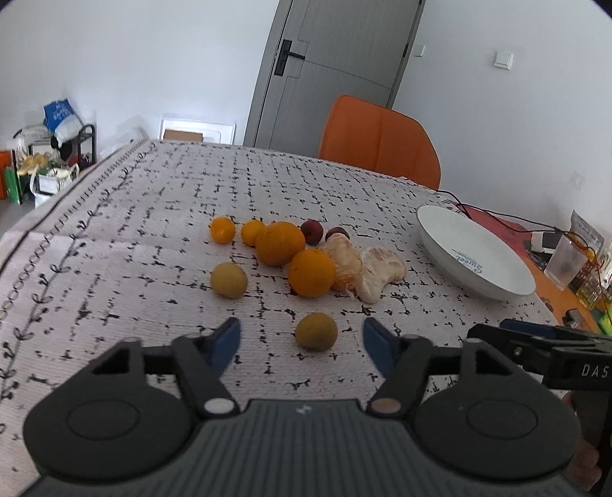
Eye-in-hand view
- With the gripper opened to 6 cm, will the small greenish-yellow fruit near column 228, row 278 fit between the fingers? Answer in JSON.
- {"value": true}
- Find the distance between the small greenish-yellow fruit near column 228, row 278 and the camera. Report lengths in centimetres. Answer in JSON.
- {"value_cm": 19.8}
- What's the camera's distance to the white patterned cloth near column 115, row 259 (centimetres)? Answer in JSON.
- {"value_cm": 19.8}
